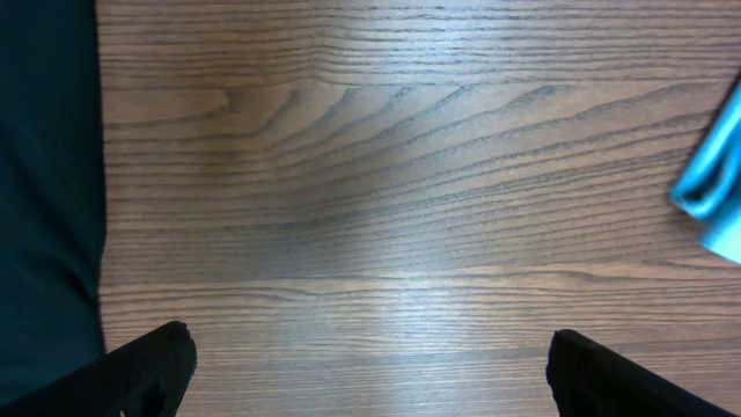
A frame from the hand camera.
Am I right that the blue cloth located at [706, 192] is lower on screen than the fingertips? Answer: no
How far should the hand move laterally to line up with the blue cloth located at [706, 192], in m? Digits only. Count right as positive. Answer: 0.219
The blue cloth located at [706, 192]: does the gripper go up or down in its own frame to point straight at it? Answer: down
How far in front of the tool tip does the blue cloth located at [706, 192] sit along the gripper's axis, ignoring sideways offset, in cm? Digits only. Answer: 15.3
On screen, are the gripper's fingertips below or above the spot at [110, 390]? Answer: above
